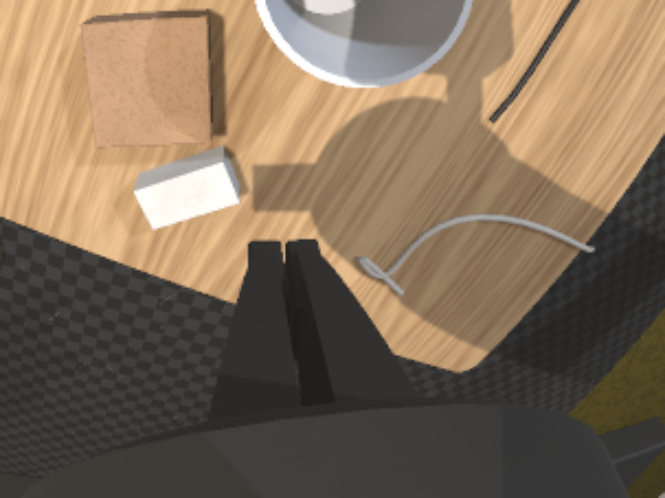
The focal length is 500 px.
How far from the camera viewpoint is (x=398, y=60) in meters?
0.171

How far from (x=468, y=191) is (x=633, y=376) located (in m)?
2.044

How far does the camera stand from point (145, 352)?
0.329 metres

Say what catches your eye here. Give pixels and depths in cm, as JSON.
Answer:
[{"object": "box", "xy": [150, 77], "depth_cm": 19.6}, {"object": "block", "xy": [187, 187], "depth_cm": 23.5}]

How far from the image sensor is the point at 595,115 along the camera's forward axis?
0.279 meters

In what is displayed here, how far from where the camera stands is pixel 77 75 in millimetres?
209

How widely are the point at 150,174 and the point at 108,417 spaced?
24.2cm

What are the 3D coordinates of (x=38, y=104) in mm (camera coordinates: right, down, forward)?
(-148, -74, 212)

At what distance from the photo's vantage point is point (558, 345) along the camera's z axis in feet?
1.354

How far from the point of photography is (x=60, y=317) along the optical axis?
0.979 ft

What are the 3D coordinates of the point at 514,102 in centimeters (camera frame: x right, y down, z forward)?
(10.7, -8.1, 26.4)

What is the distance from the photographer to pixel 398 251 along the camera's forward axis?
31.0 centimetres

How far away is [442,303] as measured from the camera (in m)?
0.346
